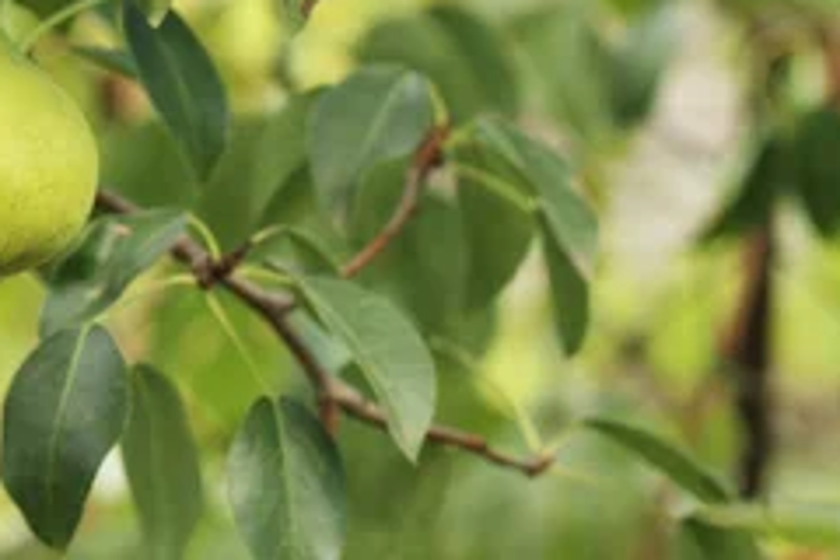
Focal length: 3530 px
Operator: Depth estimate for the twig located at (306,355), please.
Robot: Its depth is about 100.7 centimeters.
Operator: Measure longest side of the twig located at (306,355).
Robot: My estimate is 14.8 centimeters.
